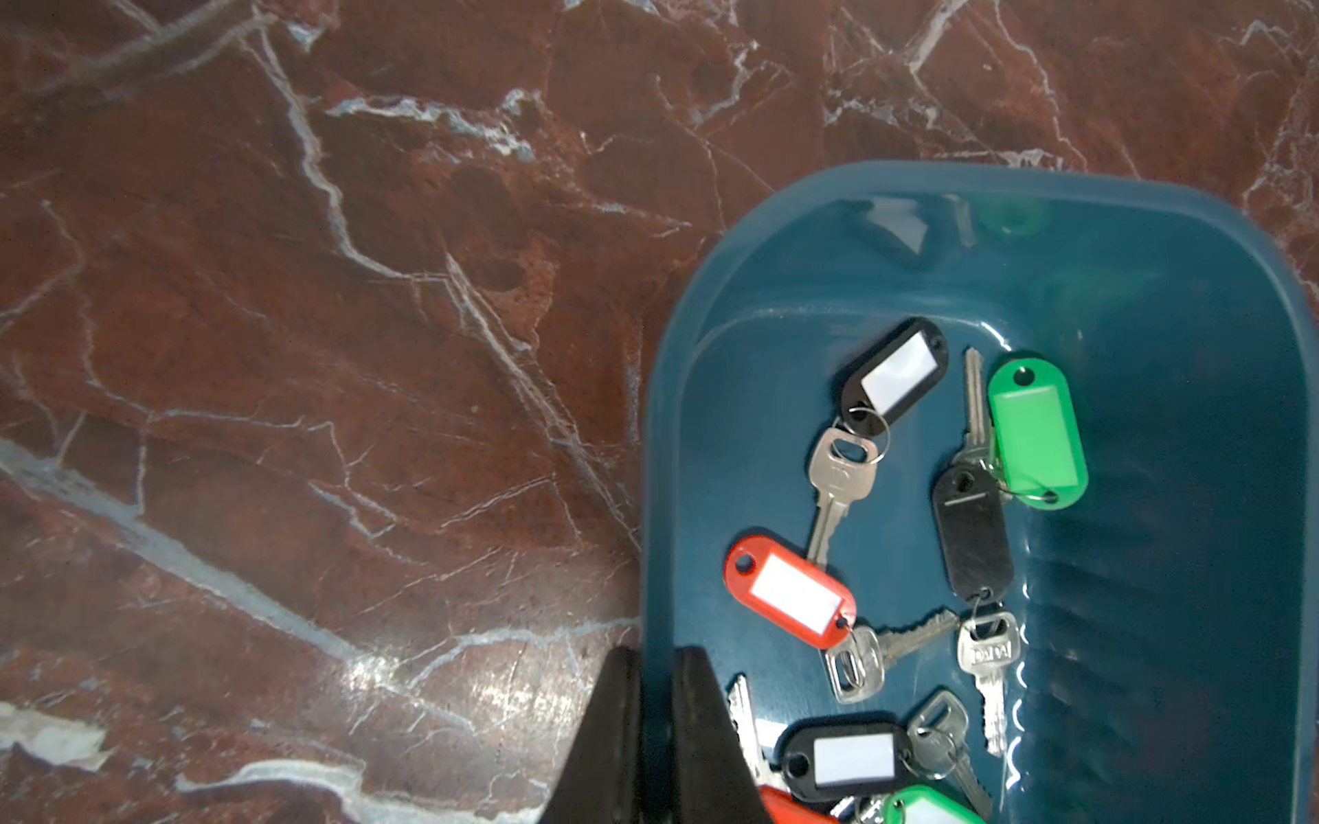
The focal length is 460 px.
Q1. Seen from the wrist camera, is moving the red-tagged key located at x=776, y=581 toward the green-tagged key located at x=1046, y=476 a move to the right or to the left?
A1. right

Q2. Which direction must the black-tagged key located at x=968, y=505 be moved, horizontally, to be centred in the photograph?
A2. left

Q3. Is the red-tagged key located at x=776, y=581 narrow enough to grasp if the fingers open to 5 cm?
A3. yep

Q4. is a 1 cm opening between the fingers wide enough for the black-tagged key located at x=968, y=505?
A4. nope

